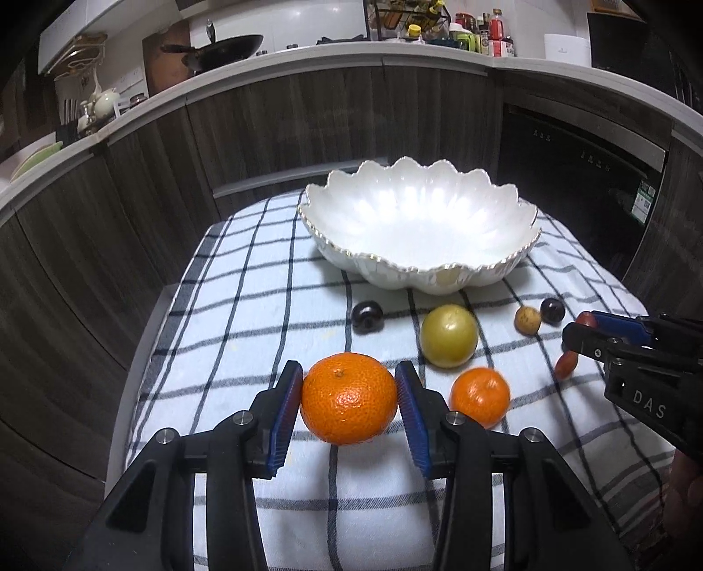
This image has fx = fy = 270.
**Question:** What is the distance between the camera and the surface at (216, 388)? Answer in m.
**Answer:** 0.204 meters

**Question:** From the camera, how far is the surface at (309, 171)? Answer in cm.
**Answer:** 76.8 centimeters

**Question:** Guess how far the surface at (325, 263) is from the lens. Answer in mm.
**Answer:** 314 millimeters

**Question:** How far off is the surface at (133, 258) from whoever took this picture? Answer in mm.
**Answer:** 770 millimeters

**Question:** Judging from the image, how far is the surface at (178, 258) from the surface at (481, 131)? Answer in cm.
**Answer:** 121.1 centimeters

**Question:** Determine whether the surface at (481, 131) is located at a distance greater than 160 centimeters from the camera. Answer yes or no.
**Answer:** no

